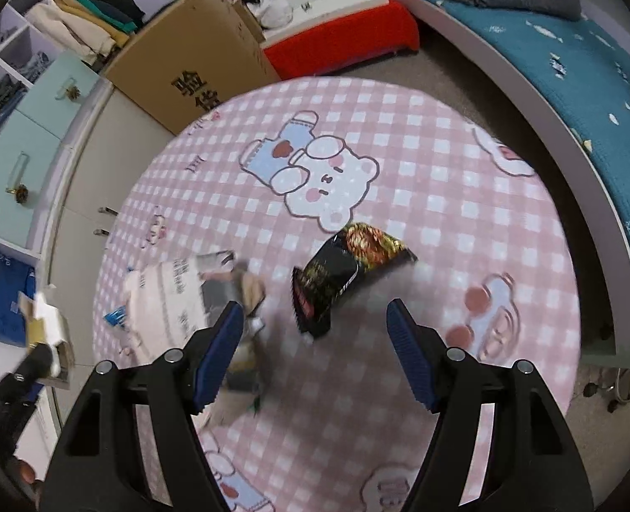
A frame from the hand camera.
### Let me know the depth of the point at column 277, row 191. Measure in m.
About 0.209 m

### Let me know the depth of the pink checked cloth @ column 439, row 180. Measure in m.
About 0.160 m

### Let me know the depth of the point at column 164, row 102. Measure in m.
About 0.712 m

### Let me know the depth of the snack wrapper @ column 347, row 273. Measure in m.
About 0.151 m

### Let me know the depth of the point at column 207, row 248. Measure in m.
About 0.223 m

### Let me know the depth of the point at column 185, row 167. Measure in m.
About 0.270 m

